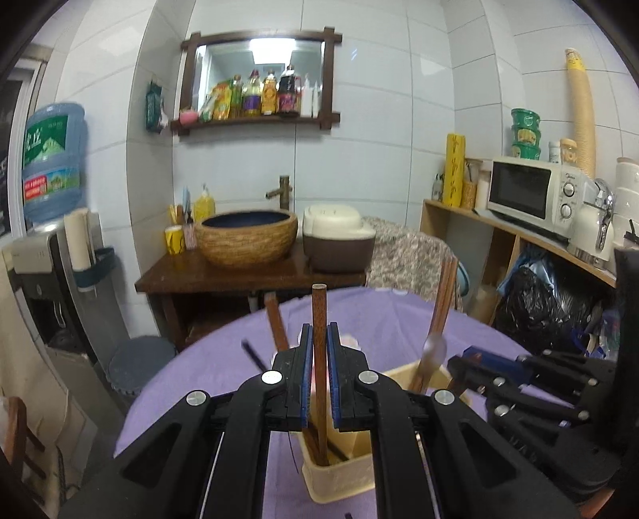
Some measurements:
pixel (437,276) vs the upright brown chopstick seen at (318,315) depth delta: 71.1 cm
pixel (467,145) camera range: 101.3 cm
est. distance pixel (462,277) to pixel (467,145): 70.5 cm
pixel (231,124) depth value: 91.0 cm
distance camera to pixel (462,277): 100.8 cm
